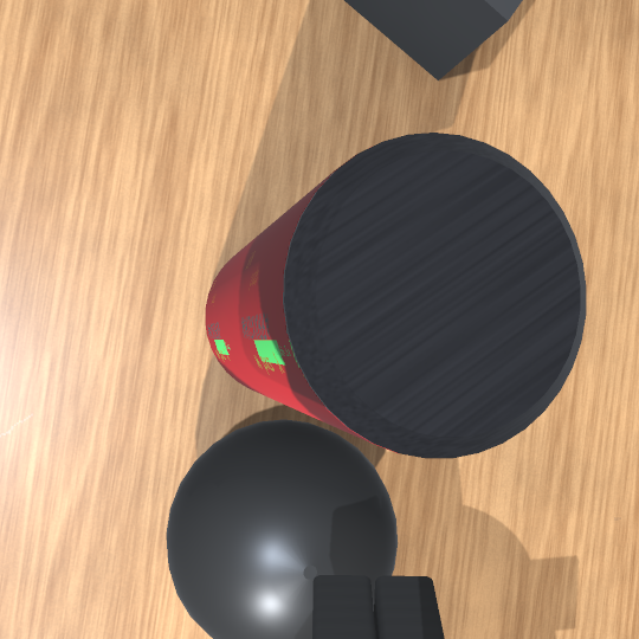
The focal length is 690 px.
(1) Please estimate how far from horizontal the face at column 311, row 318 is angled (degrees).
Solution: 45°
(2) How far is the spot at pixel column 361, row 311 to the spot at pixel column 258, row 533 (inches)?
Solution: 3.5 in
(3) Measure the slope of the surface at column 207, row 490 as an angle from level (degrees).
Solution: 63°
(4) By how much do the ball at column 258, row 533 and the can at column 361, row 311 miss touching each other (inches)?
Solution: 0.2 in
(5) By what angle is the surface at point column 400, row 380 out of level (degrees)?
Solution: 0°
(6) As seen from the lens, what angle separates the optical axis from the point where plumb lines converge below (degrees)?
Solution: 15°
